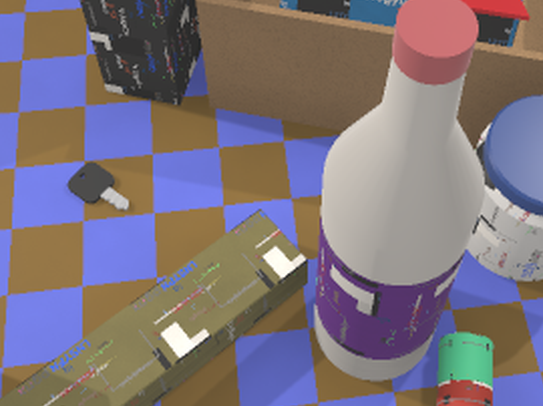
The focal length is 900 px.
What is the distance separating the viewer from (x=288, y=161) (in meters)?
0.639

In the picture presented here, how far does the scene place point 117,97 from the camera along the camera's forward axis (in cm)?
66.7

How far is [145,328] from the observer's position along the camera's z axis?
0.547 meters

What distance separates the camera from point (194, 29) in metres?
0.651

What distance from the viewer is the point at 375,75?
58.2cm

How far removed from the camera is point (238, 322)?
0.559m

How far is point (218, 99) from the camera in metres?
0.650

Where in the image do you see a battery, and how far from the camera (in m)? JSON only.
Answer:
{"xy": [465, 392], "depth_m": 0.528}
